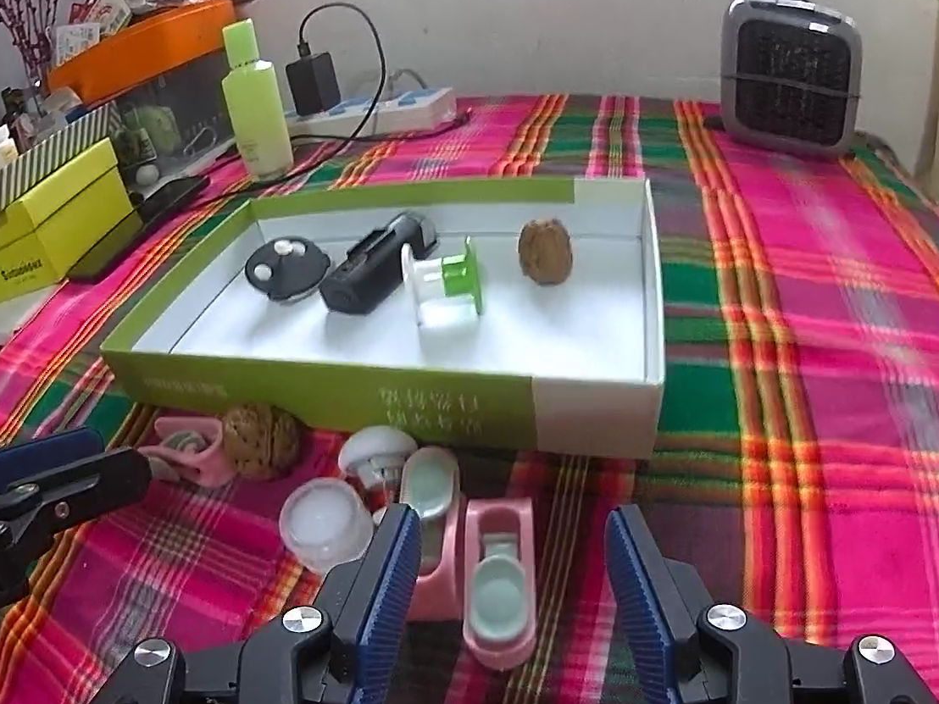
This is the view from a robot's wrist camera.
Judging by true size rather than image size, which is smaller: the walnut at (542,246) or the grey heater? The walnut
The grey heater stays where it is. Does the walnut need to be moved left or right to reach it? Right
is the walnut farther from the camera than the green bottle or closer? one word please Closer
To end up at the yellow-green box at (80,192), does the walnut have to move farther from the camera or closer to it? Farther
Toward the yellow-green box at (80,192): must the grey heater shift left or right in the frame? Left
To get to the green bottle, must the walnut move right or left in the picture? Left
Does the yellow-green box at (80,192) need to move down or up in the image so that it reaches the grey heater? Up
